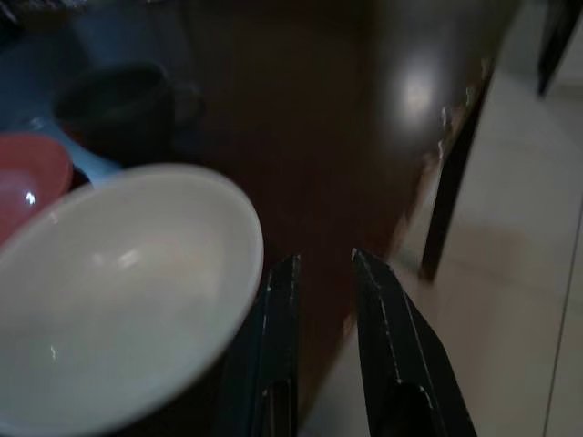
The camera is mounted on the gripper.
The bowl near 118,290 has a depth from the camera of 23.6 cm.
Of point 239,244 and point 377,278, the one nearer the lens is point 377,278.
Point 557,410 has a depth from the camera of 75.4 cm.
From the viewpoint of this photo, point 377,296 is 8.3 cm away.
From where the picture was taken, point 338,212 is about 26.5 cm away.
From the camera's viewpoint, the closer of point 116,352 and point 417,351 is point 417,351.
